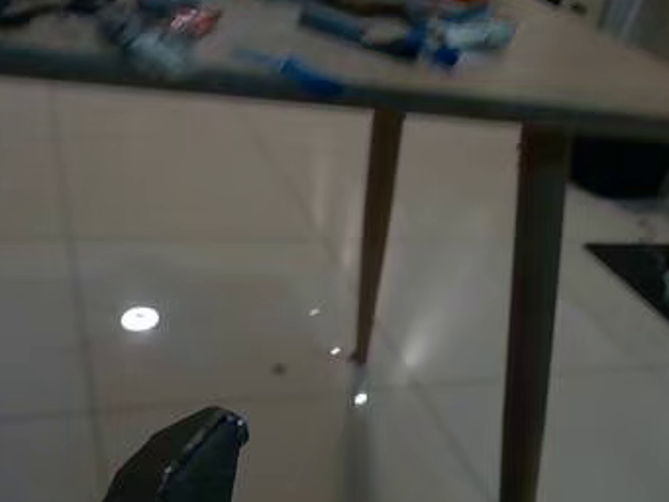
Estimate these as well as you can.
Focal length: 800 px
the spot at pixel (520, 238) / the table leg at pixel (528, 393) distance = 0.16 meters.
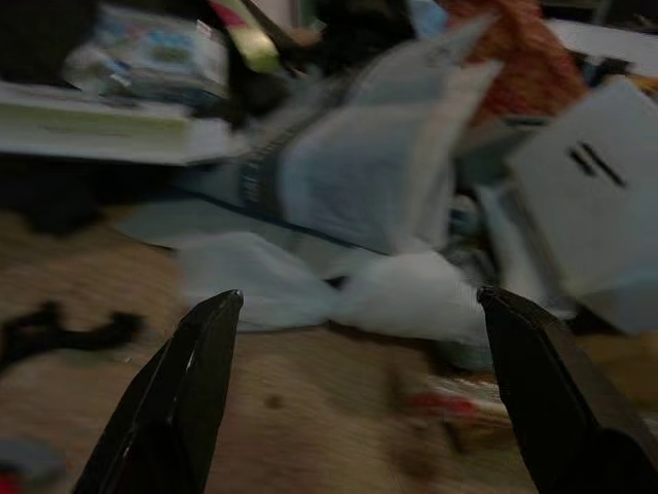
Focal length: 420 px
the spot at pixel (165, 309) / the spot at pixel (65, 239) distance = 0.08 meters.
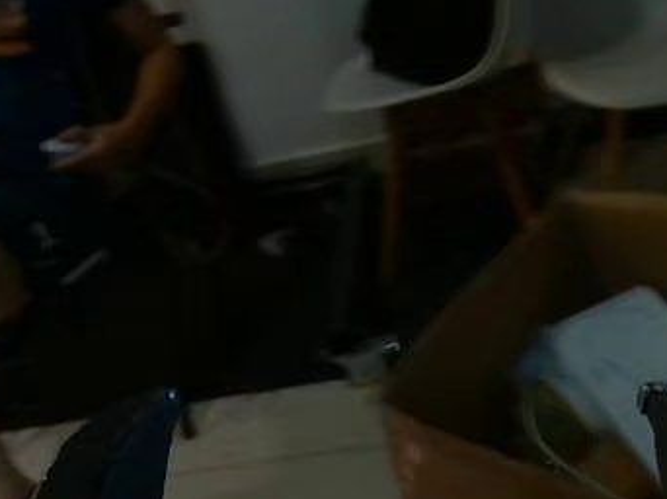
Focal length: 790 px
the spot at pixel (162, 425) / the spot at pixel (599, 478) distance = 0.53 meters.
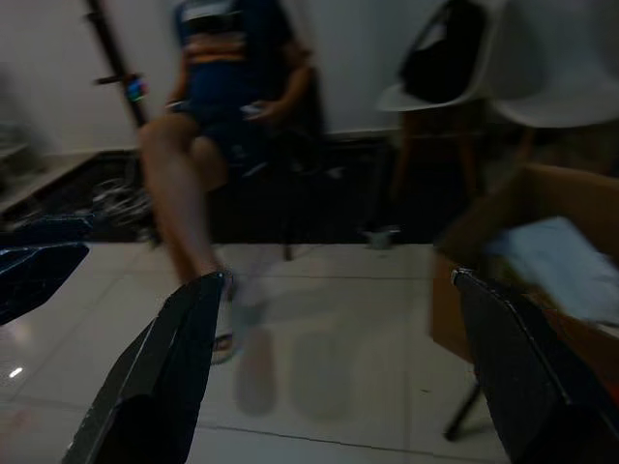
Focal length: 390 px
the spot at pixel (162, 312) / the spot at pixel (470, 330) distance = 0.08 meters.
